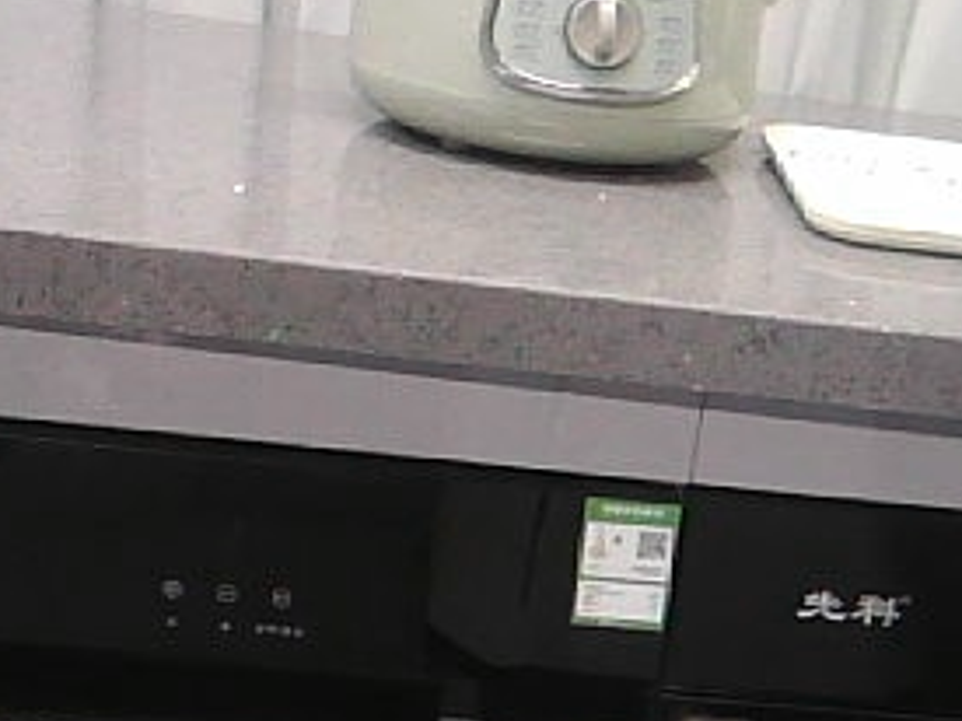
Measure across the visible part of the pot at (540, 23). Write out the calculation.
Real size ~ 23.1 cm
Edges: (353, 0), (756, 51)
Size in pixels = sqrt((756 - 353)**2 + (51 - 0)**2) = 406 px
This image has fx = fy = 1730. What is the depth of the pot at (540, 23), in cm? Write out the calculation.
Depth = focal length * real size / size in pixels = 1730 * 23.1 / 406 = 98.4 cm
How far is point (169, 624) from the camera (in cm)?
80.2
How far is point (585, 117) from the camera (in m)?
0.940
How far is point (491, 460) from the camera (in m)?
0.786
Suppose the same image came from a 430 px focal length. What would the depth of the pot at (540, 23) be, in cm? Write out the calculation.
Depth = focal length * real size / size in pixels = 430 * 23.1 / 406 = 24.5 cm
